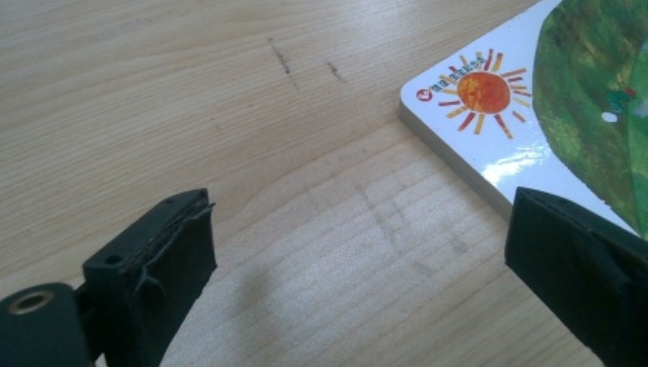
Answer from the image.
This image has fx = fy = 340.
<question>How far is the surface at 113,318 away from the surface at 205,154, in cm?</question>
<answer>Roughly 9.4 centimeters in a straight line.</answer>
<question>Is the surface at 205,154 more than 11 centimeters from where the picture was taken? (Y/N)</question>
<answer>Y</answer>
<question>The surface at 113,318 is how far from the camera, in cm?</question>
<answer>Somewhere near 5.9 centimeters.</answer>
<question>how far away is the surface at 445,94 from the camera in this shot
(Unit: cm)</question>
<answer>The surface at 445,94 sits about 14.2 centimeters away.</answer>
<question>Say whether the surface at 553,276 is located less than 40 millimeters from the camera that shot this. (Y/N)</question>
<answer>N</answer>
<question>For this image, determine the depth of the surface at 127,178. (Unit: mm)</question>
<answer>Roughly 142 millimeters.</answer>
